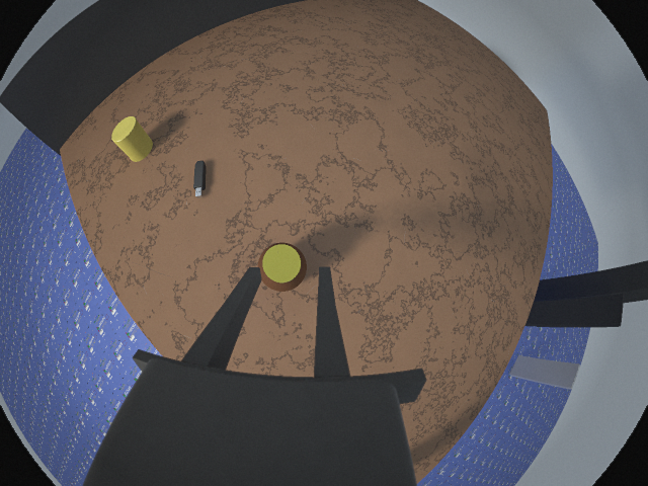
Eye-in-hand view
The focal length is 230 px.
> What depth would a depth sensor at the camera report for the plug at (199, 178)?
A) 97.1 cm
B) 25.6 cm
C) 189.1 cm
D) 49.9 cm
B) 25.6 cm
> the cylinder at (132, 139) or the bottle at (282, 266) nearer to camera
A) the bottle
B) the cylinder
A) the bottle
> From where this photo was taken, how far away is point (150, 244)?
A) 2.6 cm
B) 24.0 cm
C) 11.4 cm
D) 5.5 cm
B) 24.0 cm
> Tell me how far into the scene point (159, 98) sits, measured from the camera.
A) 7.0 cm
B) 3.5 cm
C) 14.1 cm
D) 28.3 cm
D) 28.3 cm
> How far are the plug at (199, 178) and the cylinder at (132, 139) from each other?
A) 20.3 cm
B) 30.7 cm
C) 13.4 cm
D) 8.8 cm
C) 13.4 cm
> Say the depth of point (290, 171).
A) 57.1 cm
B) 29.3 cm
B) 29.3 cm
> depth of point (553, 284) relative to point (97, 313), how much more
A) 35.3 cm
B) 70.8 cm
A) 35.3 cm
